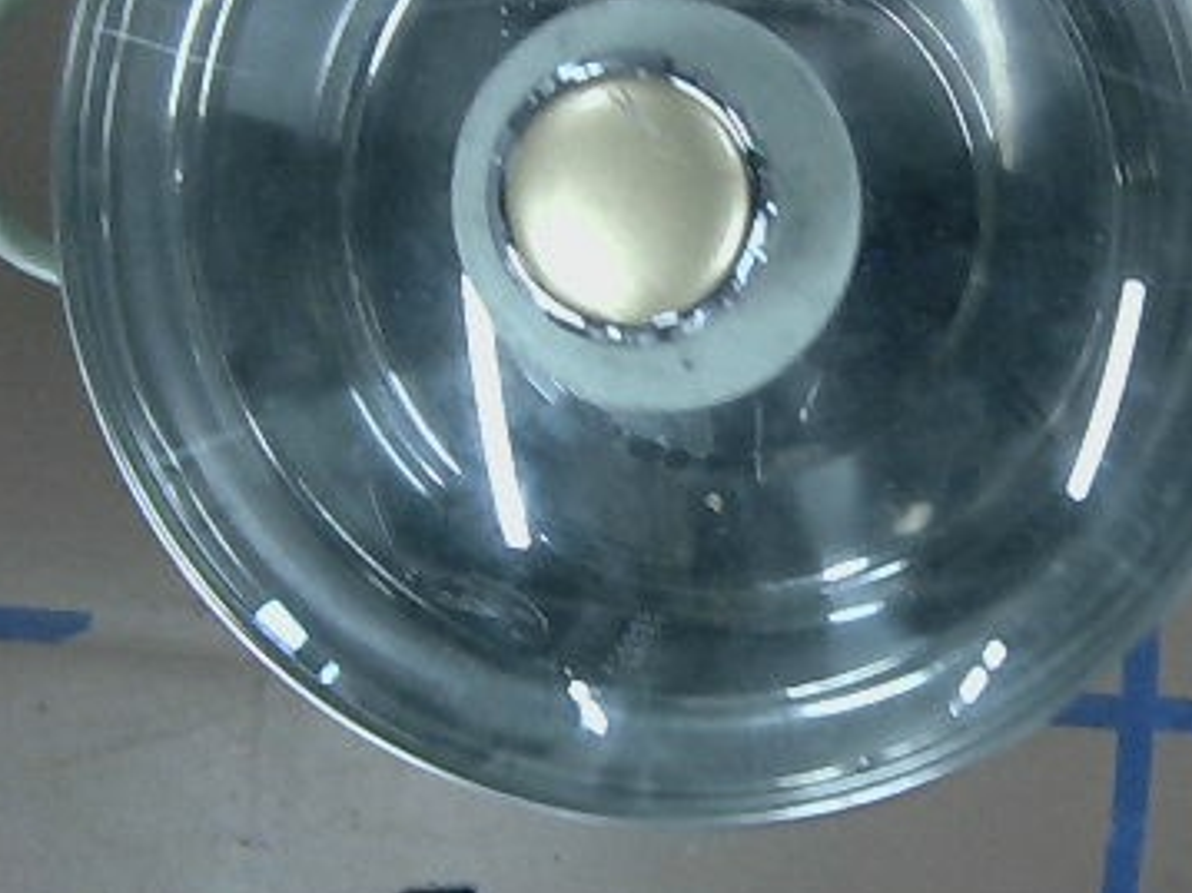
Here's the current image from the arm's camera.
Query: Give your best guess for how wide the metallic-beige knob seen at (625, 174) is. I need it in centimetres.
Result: 3.7 cm
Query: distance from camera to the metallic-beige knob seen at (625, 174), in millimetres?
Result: 231 mm
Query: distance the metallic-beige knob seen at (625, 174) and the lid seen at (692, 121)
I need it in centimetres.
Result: 1.3 cm
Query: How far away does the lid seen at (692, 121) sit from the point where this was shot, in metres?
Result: 0.230 m
